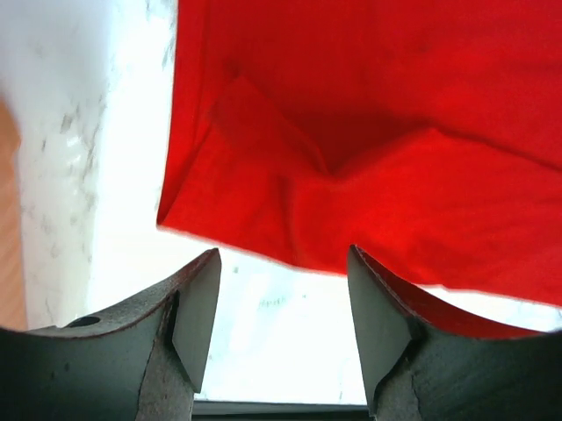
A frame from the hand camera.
Question: What's the spatial distance between the spot at (183, 270) and the spot at (392, 233)? Give it in mm.
Answer: 209 millimeters

Question: how far away is the spot at (24, 328) from the camera in this shot
Give it in mm.
Answer: 261 millimeters

Question: How much farther from the camera is the spot at (487, 226) than the spot at (183, 270)? Give it in mm.
Answer: 181 millimeters

Question: How far off is the spot at (392, 233) from whoever took this picture? Give it in mm.
Answer: 283 millimeters

Question: Quick one: the spot at (104, 46) nearer the lens than the spot at (302, 365)? (yes/no)
Answer: yes

Question: What distance is the spot at (176, 267) from the camera at? Give it in mm.
Answer: 270 millimeters

Question: How far apart, point to point, are the spot at (176, 267) and the spot at (487, 226)? Give it in mm.
Answer: 263 millimeters

